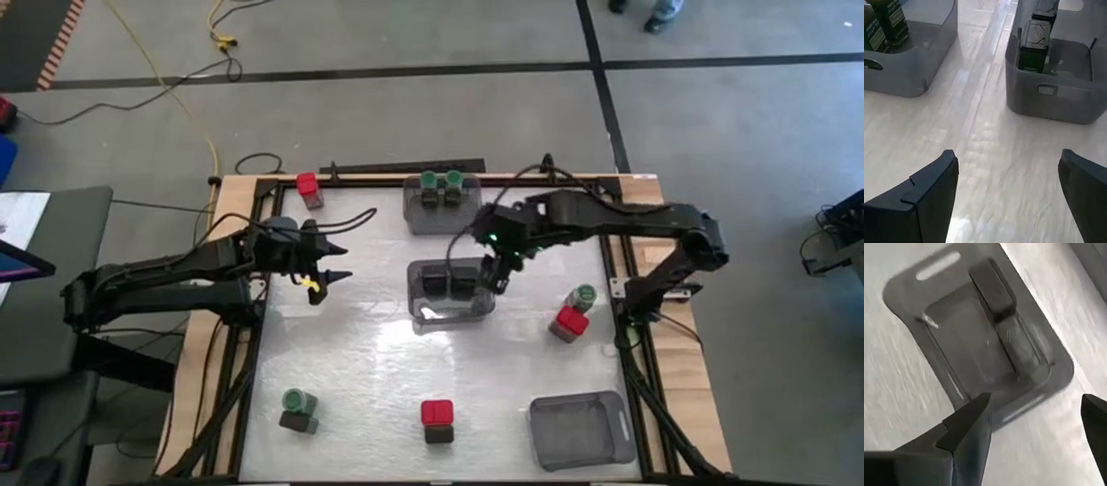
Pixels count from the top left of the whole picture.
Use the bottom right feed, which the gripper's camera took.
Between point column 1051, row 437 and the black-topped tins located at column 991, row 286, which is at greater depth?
point column 1051, row 437

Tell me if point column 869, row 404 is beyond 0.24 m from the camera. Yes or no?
Yes.

